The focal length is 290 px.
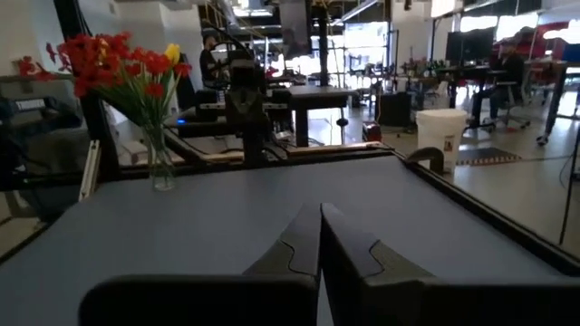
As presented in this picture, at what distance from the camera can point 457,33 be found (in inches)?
158.57

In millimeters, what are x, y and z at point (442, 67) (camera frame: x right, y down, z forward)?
(2222, -1445, 4339)

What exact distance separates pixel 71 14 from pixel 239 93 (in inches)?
16.01

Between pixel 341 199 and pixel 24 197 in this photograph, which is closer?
pixel 341 199

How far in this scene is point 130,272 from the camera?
382 mm

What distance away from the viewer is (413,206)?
0.52 meters

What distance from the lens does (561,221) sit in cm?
195.4

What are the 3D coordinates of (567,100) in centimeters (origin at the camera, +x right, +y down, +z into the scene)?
(330.0, -77.8, 350.3)

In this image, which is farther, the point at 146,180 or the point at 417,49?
the point at 417,49

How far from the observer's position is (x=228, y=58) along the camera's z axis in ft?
2.04

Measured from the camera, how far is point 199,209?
55.1cm

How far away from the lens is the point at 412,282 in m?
0.04

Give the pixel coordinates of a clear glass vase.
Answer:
(162,169)

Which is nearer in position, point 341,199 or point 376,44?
point 341,199

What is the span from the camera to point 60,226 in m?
0.51

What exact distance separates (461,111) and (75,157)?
3011mm

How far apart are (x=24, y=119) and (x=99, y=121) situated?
193mm

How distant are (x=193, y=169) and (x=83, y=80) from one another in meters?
0.32
